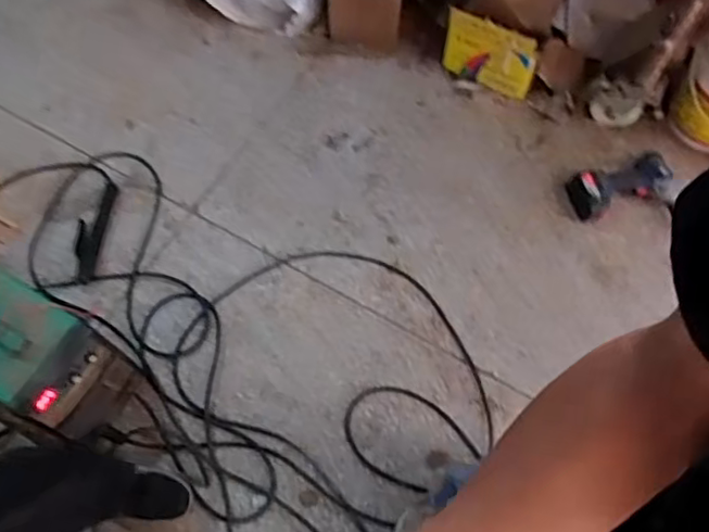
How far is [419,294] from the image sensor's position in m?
1.595

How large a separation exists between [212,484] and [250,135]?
2.986ft

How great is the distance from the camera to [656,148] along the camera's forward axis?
172.5 centimetres

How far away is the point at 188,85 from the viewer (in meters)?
1.786

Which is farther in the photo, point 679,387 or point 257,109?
point 257,109

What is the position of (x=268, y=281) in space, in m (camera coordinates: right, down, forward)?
(-0.214, 0.039, 1.608)

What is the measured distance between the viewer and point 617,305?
5.083ft

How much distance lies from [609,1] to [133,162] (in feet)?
4.516

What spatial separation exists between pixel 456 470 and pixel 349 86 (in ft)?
3.557

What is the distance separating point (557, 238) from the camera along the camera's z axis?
1.647m

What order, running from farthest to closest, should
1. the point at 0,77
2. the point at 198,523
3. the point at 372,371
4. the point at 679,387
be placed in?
the point at 0,77 → the point at 372,371 → the point at 198,523 → the point at 679,387

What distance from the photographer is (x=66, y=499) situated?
1.145 m

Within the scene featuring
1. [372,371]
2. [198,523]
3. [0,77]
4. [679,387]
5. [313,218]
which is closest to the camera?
[679,387]

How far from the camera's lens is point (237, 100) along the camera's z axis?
179.7cm

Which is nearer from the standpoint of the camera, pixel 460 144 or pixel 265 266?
pixel 265 266

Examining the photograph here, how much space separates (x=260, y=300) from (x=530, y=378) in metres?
0.653

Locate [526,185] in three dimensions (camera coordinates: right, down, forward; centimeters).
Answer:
(44.7, -21.2, 172.9)

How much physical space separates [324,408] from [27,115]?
50.17 inches

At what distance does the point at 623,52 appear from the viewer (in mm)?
1856

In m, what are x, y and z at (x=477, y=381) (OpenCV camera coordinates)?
(0.280, 0.265, 1.509)

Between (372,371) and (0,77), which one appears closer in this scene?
(372,371)

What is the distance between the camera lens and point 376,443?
1.432m

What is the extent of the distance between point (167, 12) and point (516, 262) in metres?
1.282
